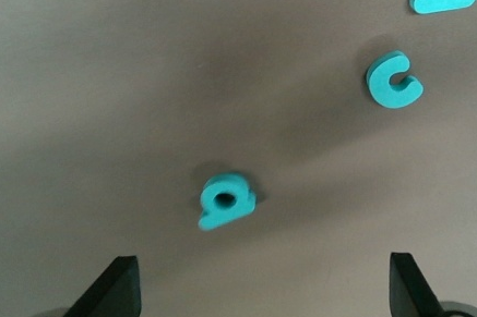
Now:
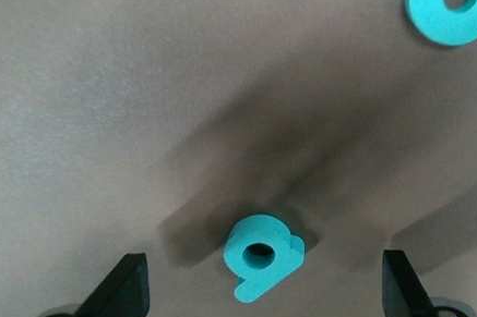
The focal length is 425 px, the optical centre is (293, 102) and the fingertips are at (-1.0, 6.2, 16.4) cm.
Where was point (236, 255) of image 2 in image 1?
[208, 198]
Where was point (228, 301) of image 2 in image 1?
[191, 227]
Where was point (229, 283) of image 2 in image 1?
[195, 215]
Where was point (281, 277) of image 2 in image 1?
[236, 216]
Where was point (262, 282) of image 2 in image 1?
[221, 218]
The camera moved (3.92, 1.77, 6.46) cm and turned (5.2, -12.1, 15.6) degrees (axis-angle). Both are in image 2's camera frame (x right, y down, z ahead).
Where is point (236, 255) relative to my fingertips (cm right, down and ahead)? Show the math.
In image 1: (208, 198)
Lens distortion: small
With the camera's turn undone = (208, 198) rotated by (-5.2, 12.1, -15.6) degrees = (331, 245)
Parallax in x = 331 - 236 = 95 px
Pixels from centre = 331 - 293 = 38 px
Depth = (focal length · move right - pixels from centre · move ahead) / parallax = (425 · 3.92 - 38 · 6.46) / 95 = (1666 - 245.48) / 95 = 1420.52 / 95 = 15.0 cm
Right of the camera = (x - centre x) · depth / focal length = (236 - 293) · 15.0 / 425 = -2.0 cm
Down from the camera = (y - centre y) · depth / focal length = (255 - 102) · 15.0 / 425 = 5.4 cm
From the fingertips = (right, down, depth) - fingertips = (-2.0, 5.4, 15.0) - (-1.0, 6.2, 16.4) = (-1.0, -0.8, -1.4) cm
Is that point where the fingertips would close? yes
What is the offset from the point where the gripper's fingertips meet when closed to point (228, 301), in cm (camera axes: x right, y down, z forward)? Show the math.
In image 1: (191, 227)
Lens distortion: small
With the camera's turn undone = (191, 227) rotated by (-5.2, 12.1, -15.6) degrees = (323, 278)
Parallax in x = 323 - 228 = 95 px
Pixels from centre = 323 - 293 = 30 px
Depth = (focal length · move right - pixels from centre · move ahead) / parallax = (425 · 3.92 - 30 · 6.46) / 95 = (1666 - 193.8) / 95 = 1472.2 / 95 = 15.5 cm
Right of the camera = (x - centre x) · depth / focal length = (228 - 293) · 15.5 / 425 = -2.4 cm
Down from the camera = (y - centre y) · depth / focal length = (301 - 102) · 15.5 / 425 = 7.3 cm
From the fingertips = (right, down, depth) - fingertips = (-2.4, 7.3, 15.5) - (-1.0, 6.2, 16.4) = (-1.4, 1.1, -0.9) cm
Is that point where the fingertips would close? maybe
